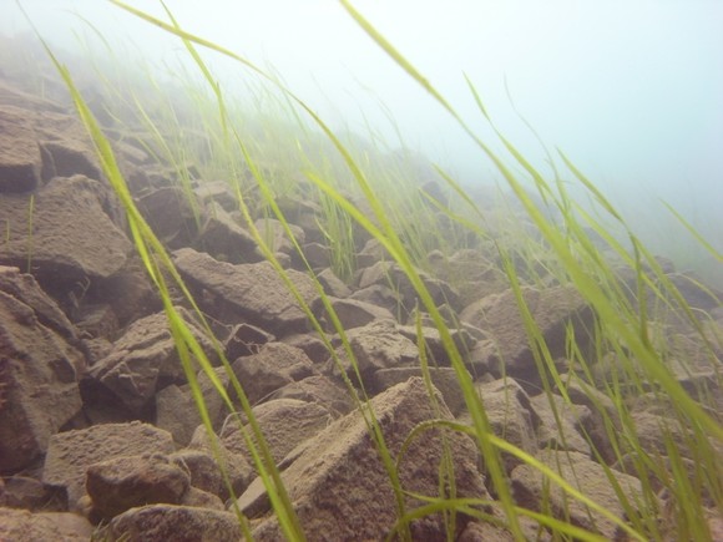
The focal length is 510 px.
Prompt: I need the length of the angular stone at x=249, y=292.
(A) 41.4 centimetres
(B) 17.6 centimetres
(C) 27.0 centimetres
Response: C

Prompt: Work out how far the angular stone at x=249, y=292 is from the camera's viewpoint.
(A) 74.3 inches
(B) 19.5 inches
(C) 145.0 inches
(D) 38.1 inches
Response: D

